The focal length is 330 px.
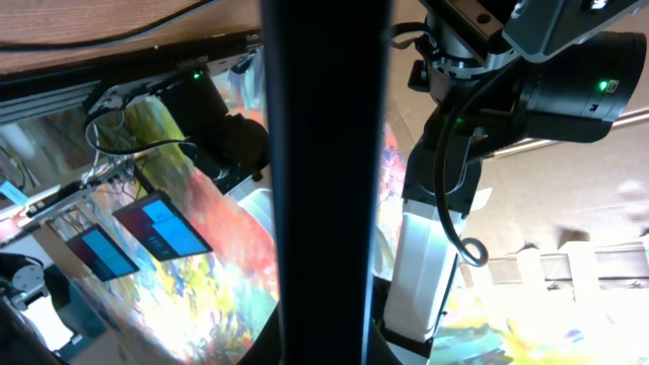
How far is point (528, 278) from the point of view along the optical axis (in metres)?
0.918

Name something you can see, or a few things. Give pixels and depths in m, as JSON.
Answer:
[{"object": "phone", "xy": [325, 173], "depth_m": 0.047}]

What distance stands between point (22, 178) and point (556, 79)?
1.410 m

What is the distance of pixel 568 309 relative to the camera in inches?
35.45

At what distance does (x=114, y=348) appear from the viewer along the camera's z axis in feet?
9.887

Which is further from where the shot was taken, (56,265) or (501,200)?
(56,265)

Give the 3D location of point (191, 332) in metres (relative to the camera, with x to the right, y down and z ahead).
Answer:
(-1.029, 1.141, 2.511)

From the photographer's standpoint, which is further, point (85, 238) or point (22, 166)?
point (85, 238)

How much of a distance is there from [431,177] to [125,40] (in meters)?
0.281

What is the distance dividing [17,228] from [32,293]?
493 mm

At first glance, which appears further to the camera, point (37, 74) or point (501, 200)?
point (501, 200)

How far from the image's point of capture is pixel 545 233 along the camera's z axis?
0.833 meters

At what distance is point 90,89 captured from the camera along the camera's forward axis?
11.66 inches

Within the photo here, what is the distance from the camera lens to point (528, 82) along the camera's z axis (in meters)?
0.216

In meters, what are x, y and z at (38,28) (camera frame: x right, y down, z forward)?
(-0.183, -0.099, 0.209)

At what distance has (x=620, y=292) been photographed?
2.637 feet

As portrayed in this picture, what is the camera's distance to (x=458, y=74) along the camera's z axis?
0.216m

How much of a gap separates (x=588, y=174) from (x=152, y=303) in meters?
2.882
